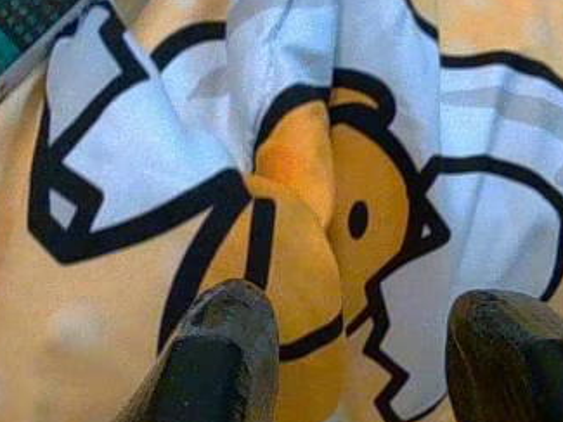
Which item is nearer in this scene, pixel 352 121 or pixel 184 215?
pixel 184 215

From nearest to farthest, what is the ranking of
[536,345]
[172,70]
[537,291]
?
[536,345], [172,70], [537,291]

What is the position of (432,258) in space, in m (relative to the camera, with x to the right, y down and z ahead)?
(0.051, 0.016, 0.234)

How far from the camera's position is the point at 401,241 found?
229 mm

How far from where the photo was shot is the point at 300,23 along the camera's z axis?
0.194 meters

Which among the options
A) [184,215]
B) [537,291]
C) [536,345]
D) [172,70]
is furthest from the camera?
[537,291]

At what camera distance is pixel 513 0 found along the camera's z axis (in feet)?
0.857

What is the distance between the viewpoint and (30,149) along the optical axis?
17.5cm

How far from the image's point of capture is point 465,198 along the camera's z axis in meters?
0.234

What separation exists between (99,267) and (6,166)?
4.0cm

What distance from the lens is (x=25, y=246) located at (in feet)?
0.519

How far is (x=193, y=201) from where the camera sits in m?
0.151

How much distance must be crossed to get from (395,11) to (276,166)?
74 mm

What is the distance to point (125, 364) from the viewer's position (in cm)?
15.5

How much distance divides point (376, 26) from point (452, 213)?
6.6 centimetres

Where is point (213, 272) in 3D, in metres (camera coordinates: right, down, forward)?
(-0.014, 0.013, 0.150)

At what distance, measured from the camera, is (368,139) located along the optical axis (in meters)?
0.216

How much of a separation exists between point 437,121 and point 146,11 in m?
0.097

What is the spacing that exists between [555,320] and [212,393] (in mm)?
43

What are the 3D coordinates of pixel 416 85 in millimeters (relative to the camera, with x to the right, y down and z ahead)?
(43, -40, 222)

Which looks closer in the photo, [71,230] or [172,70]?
[71,230]

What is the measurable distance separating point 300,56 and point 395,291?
0.091m

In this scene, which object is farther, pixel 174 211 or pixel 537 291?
pixel 537 291
